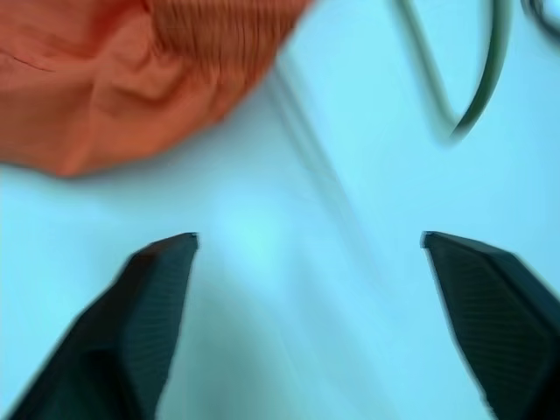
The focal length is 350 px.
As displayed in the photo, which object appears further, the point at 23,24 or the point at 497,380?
the point at 23,24

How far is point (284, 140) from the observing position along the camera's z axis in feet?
0.60

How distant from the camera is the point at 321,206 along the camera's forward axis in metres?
0.19

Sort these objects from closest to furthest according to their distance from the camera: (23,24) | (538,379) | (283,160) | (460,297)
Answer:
(538,379) < (460,297) < (23,24) < (283,160)

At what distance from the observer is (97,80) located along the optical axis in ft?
0.40

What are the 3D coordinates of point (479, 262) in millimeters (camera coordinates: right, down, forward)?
(45, 12, 77)

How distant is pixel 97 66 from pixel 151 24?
3.1cm

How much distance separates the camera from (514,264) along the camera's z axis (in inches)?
2.89

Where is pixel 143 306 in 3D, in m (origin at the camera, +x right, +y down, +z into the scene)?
(-0.025, 0.018, 0.065)

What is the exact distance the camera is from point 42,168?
0.12 metres

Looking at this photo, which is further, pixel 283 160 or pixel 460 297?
pixel 283 160

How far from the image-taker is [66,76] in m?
0.12

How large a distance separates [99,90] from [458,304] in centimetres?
13.3

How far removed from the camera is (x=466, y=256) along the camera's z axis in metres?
0.08

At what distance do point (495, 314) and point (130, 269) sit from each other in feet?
0.25

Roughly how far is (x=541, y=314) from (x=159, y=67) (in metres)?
0.14

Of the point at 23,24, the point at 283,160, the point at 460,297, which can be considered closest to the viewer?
the point at 460,297

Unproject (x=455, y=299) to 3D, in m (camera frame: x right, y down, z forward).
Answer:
(0.046, 0.023, 0.088)

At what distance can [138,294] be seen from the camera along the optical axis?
6.5 cm

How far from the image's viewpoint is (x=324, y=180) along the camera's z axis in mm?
196

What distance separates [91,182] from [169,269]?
2.91 inches

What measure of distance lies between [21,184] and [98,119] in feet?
0.12

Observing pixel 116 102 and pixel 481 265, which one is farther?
pixel 116 102
